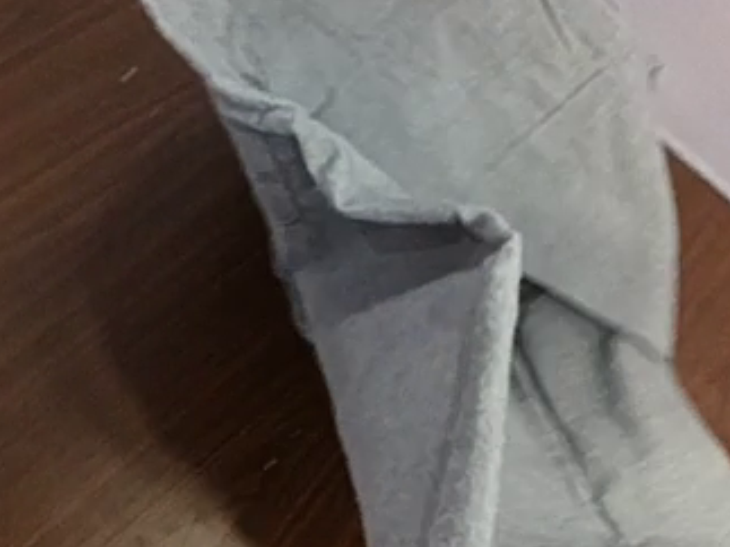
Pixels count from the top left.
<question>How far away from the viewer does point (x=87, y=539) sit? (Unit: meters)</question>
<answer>About 0.34 m.</answer>
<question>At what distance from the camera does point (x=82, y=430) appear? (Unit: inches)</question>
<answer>About 14 in.</answer>
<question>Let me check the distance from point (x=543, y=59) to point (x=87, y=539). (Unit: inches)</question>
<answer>About 12 in.</answer>
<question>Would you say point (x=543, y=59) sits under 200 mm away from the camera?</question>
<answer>Nope.</answer>
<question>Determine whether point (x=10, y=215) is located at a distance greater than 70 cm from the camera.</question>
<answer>Nope.</answer>
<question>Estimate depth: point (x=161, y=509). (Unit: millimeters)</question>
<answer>About 354 mm.</answer>
